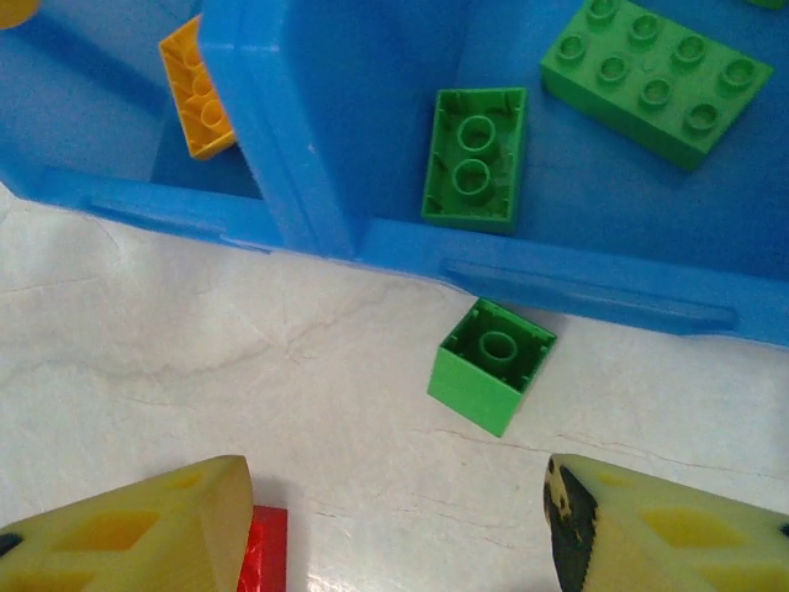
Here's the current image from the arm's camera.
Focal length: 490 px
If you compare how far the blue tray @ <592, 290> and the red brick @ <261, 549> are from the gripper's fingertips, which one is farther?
The red brick.

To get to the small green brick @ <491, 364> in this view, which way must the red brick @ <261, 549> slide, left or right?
Right.

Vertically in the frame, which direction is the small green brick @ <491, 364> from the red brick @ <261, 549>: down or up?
Up.

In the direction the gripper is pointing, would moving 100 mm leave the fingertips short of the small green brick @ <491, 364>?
Nope.

